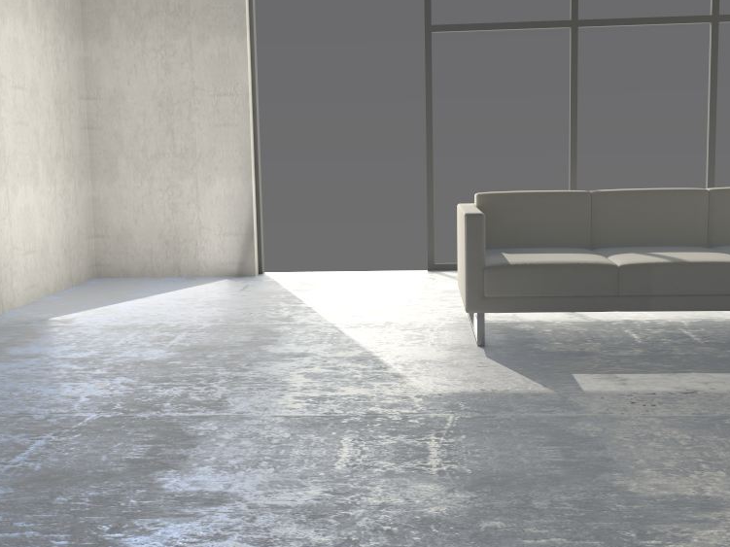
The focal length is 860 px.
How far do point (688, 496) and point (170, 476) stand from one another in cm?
134

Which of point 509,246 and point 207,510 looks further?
point 509,246

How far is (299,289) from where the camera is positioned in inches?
221

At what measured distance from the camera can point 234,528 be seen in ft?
6.58

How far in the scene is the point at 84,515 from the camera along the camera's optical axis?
2.09m

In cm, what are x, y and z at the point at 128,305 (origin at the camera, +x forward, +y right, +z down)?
(511, -141, 19)

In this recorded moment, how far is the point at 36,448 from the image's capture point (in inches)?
102

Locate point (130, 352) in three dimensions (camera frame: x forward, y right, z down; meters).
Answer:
(3.86, -1.05, 0.35)

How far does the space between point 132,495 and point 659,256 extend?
8.44 ft

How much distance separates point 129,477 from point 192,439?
33 centimetres

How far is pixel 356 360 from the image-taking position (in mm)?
3614

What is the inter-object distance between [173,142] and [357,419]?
3.90 m

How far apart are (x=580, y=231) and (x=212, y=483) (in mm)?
2631

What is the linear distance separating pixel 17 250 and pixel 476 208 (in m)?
2.80

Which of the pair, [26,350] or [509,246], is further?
[509,246]

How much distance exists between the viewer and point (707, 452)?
2.45 metres

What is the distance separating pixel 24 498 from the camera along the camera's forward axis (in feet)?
7.22

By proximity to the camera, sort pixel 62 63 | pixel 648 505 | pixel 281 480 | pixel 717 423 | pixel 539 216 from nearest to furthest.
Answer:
pixel 648 505 < pixel 281 480 < pixel 717 423 < pixel 539 216 < pixel 62 63

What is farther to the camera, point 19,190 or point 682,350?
point 19,190

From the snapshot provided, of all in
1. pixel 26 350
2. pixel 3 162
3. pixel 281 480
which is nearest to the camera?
pixel 281 480

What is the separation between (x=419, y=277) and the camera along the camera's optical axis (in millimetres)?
6039

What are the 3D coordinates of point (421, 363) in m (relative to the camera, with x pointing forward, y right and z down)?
(3.54, 0.23, 0.37)

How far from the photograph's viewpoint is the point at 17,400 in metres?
3.11
